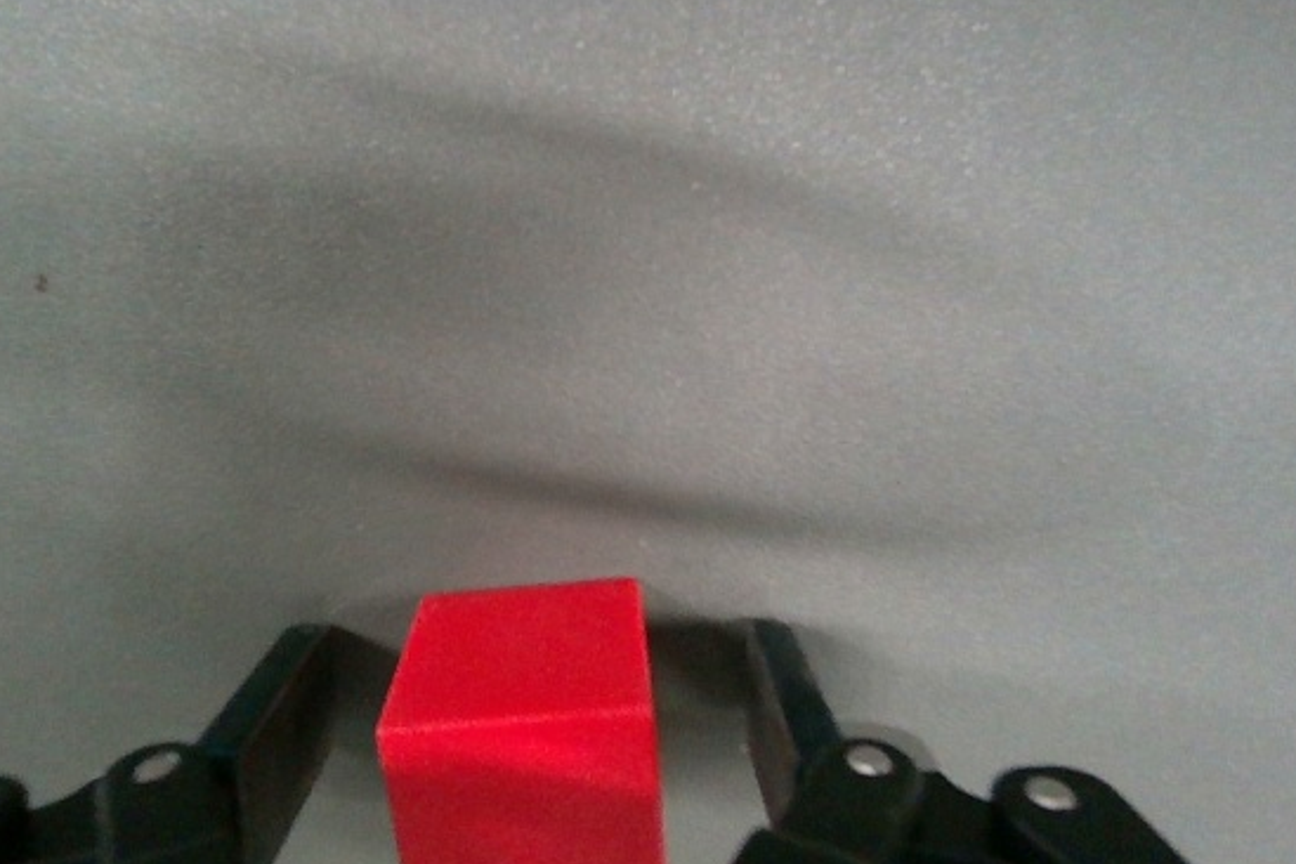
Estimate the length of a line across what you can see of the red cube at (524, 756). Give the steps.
Real size ~ 3.5 cm
Opposite edges: (382, 767), (657, 746)
Apparent size = sqrt((657 - 382)**2 + (767 - 746)**2) = 276 px
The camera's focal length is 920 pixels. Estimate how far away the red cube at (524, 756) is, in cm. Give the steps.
Distance = focal length * real size / apparent size = 920 * 3.5 / 276 = 11.7 cm
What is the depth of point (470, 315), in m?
0.14
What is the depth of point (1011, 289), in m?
0.14
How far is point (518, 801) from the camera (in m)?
0.12
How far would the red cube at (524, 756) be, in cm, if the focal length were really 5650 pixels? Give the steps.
Distance = focal length * real size / apparent size = 5650 * 3.5 / 276 = 71.6 cm
